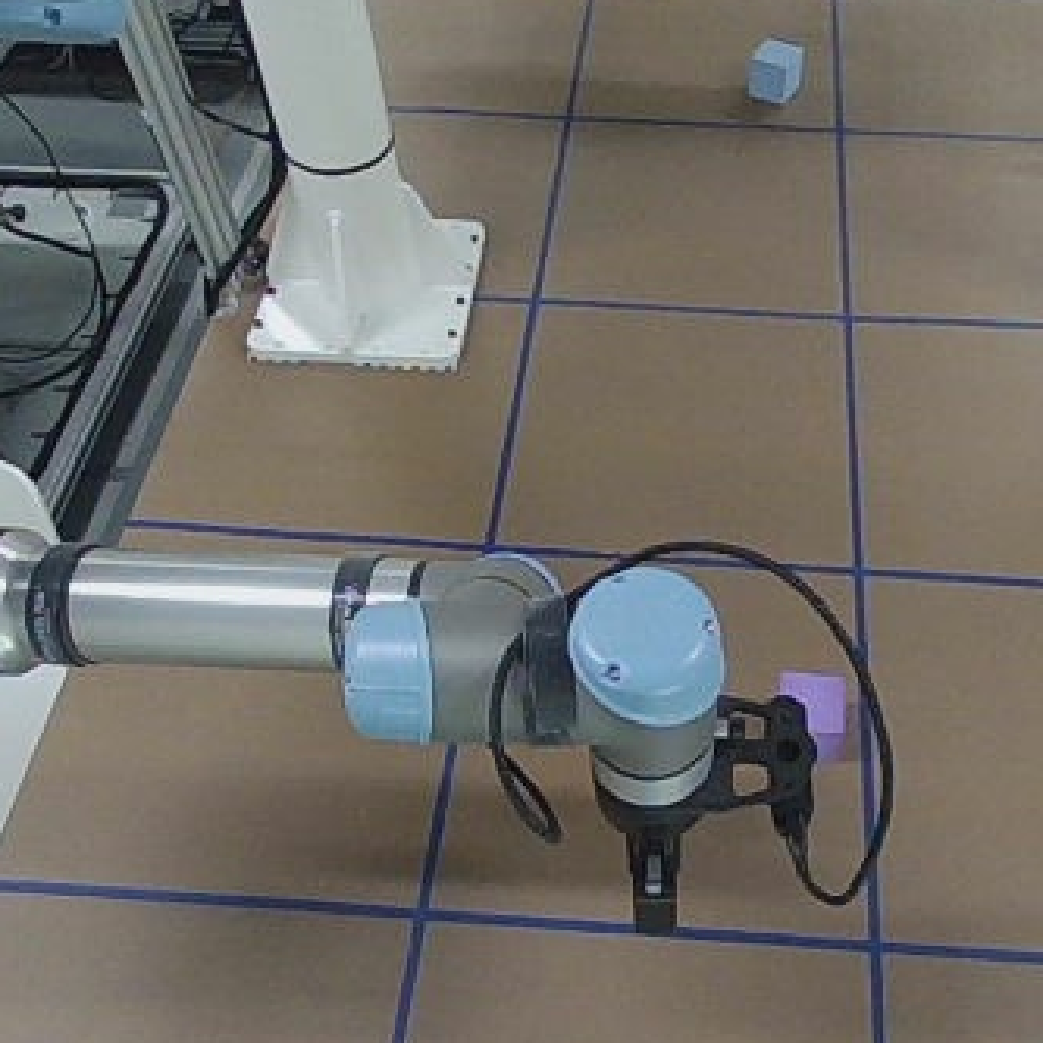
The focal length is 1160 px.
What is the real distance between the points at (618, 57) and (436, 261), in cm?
59.5
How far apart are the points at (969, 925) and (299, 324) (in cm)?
103.3
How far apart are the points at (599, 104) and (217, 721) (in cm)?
109.6
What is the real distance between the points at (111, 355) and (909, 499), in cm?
186.4
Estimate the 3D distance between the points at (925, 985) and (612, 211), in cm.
108.2
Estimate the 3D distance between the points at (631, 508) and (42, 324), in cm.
181.0
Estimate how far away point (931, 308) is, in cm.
146.7
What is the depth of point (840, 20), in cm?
186.8
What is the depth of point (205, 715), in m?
1.133
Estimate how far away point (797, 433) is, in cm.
134.6
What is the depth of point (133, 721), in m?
1.123
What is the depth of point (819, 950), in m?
1.001
